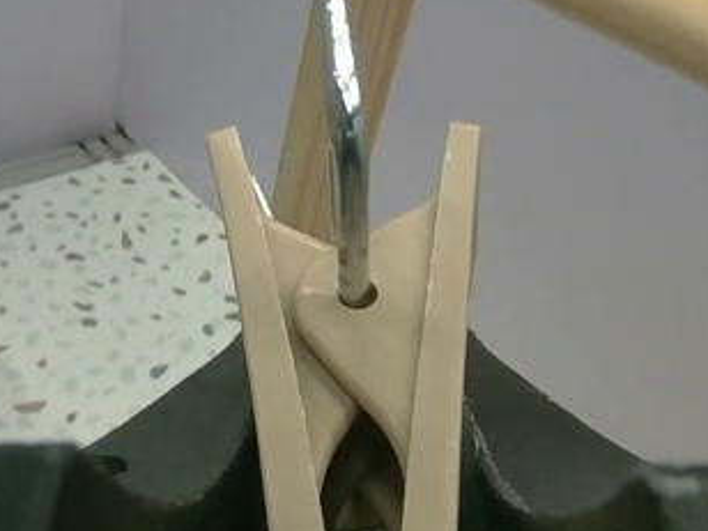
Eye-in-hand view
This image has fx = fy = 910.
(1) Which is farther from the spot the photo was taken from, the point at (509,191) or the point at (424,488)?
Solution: point at (509,191)
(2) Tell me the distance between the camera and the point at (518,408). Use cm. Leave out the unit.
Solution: 9.1
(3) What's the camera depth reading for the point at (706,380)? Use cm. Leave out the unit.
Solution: 63.9
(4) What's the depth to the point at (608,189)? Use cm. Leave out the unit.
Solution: 64.9
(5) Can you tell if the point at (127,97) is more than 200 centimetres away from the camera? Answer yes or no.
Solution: No
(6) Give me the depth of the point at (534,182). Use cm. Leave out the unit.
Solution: 69.7
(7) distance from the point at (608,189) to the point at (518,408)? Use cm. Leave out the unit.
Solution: 58.7
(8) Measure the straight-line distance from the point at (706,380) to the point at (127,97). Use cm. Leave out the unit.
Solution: 77.8
